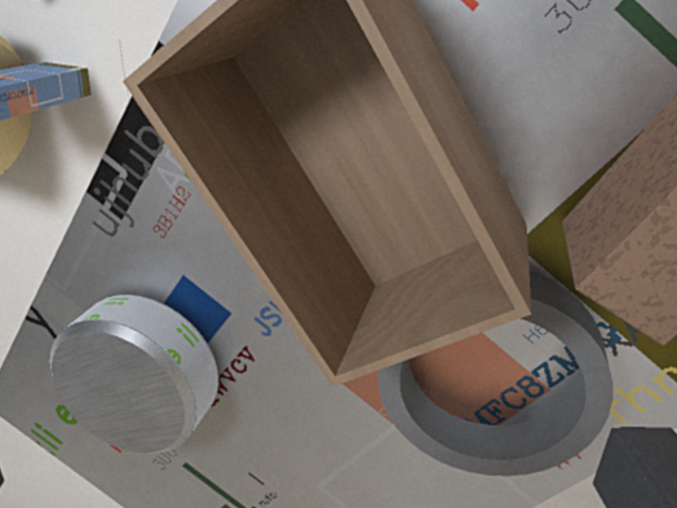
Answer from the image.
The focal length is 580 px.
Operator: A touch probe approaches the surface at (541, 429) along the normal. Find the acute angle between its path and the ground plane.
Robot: 0 degrees
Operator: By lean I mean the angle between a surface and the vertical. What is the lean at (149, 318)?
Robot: 0 degrees
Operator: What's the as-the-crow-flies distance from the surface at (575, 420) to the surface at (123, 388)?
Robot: 21.4 centimeters
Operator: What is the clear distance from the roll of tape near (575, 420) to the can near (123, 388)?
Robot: 9.4 centimeters
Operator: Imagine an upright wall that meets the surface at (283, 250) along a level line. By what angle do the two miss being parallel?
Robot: 0 degrees
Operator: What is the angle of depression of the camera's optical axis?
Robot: 62 degrees
